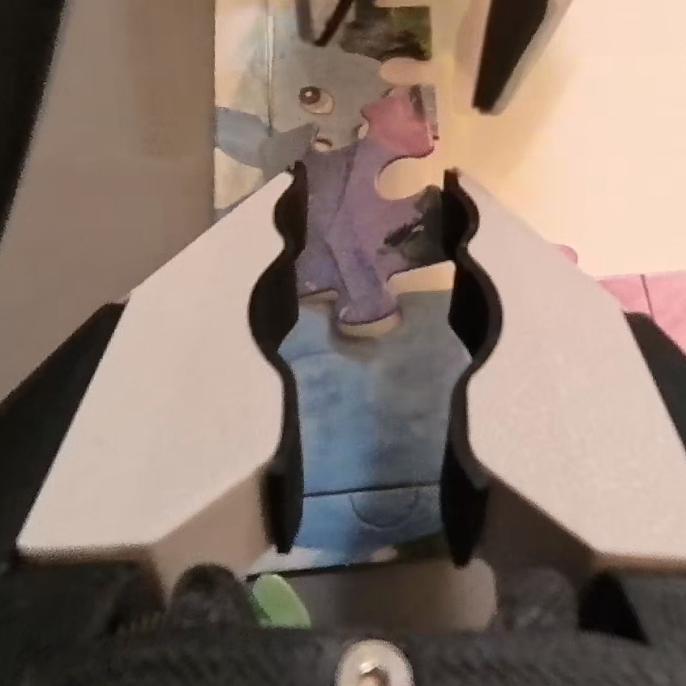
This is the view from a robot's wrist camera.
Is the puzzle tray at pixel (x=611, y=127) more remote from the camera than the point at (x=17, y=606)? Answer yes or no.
yes
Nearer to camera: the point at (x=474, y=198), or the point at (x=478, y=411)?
I'd say the point at (x=478, y=411).
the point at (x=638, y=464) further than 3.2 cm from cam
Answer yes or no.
yes
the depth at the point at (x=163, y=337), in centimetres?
Around 9.0 cm.
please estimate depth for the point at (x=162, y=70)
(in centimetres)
18.2 cm.
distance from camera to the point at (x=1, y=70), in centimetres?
It's about 17.3 cm away.
